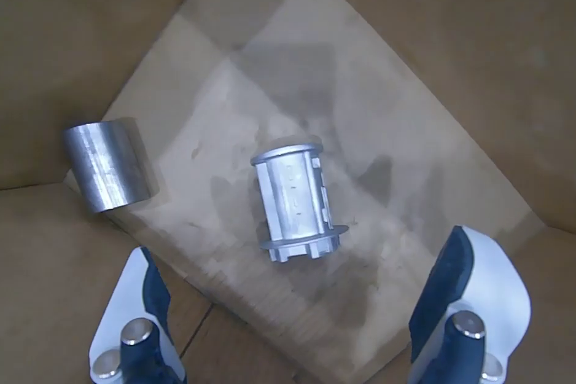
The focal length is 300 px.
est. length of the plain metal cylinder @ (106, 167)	2.1 inches
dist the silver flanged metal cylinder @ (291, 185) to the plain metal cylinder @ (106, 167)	4.6 inches
